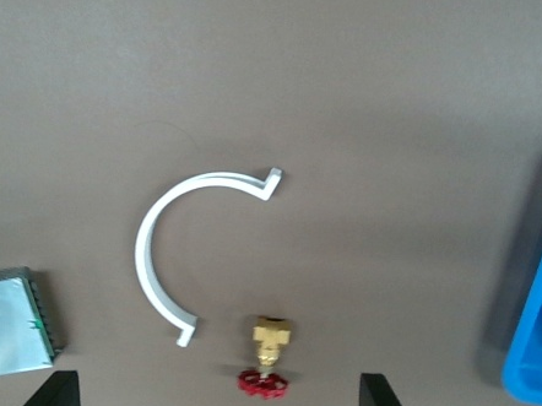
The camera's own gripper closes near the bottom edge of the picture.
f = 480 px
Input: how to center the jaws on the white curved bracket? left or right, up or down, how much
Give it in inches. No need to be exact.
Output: 0 inches right; 3 inches up
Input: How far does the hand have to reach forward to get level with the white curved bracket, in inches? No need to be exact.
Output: roughly 11 inches
